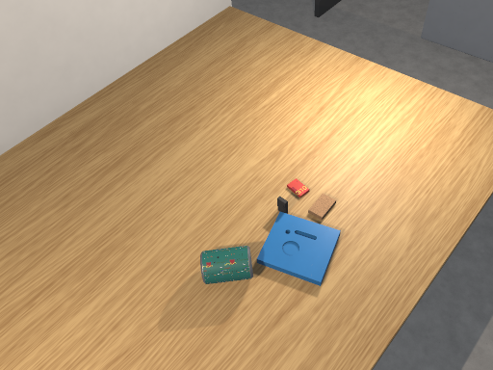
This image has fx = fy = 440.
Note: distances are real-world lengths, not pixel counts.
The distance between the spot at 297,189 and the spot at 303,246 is 0.176 m.
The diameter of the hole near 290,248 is 0.040 m.
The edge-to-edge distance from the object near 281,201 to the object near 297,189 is 0.056 m.
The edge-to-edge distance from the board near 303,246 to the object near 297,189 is 0.069 m.
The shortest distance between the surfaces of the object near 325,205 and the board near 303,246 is 0.023 m.
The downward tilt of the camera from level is 51°.
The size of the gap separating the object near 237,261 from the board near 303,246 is 0.012 m.
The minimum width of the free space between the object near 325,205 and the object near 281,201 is 0.050 m.
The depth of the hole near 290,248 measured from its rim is 0.004 m.
